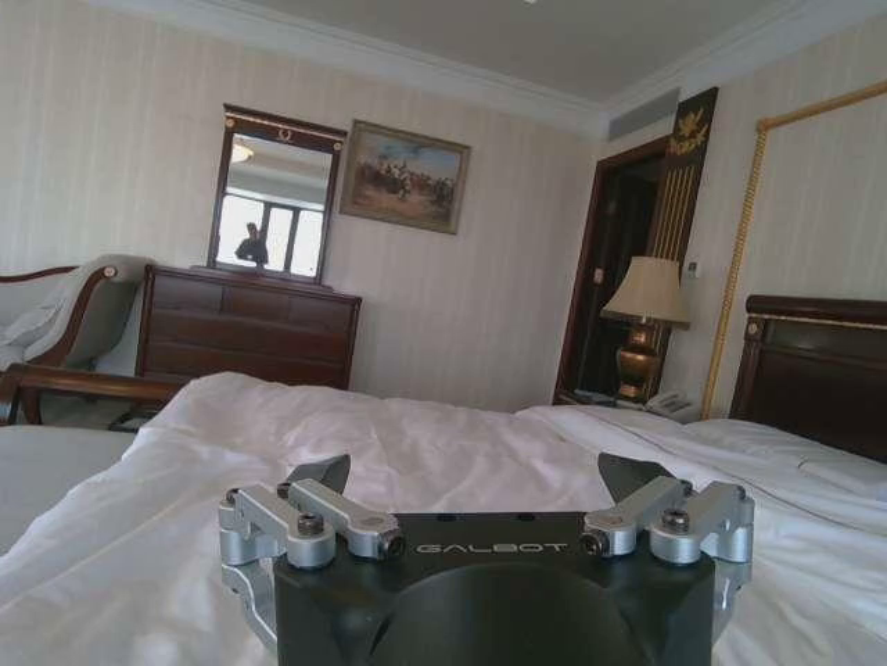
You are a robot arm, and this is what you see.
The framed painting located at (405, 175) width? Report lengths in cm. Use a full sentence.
The real-world width of the framed painting located at (405, 175) is close to 78.5 cm.
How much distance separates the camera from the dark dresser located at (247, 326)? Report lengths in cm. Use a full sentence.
Relative to the camera, the dark dresser located at (247, 326) sits at a depth of 302.4 cm.
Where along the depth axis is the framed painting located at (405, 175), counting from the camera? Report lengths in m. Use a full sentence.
Along the camera's viewing axis, the framed painting located at (405, 175) is 3.595 m out.
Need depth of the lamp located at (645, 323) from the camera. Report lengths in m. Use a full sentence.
From the viewpoint of this photo, the lamp located at (645, 323) is 2.735 m away.
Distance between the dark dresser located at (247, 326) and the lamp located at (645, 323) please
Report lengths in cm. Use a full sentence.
The real-world distance between the dark dresser located at (247, 326) and the lamp located at (645, 323) is approximately 211.5 cm.
